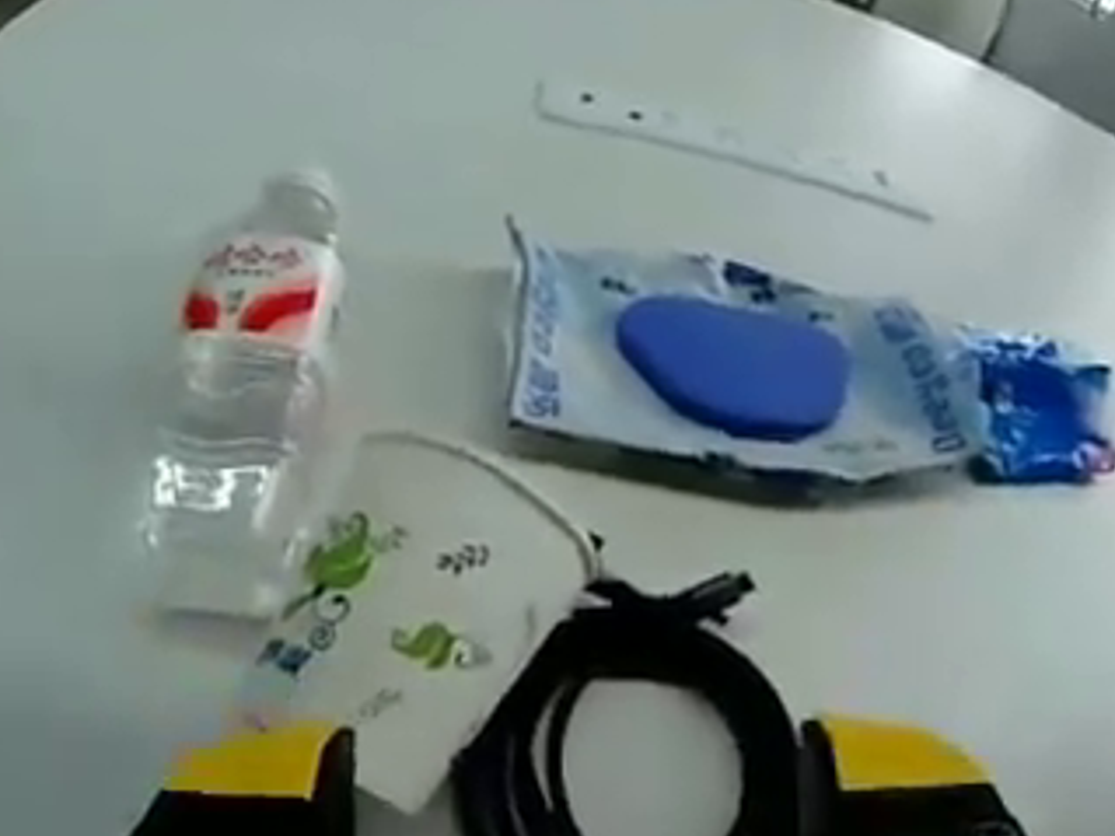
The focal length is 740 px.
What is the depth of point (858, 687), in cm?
23.4
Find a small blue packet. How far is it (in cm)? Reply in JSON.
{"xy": [1039, 407], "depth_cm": 35.5}
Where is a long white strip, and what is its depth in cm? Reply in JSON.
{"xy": [732, 148], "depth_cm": 47.4}
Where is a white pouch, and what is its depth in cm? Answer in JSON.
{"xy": [410, 596], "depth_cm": 15.8}
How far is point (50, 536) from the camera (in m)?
0.195
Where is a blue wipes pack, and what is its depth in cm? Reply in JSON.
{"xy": [739, 372], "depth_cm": 30.6}
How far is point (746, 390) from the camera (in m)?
0.298
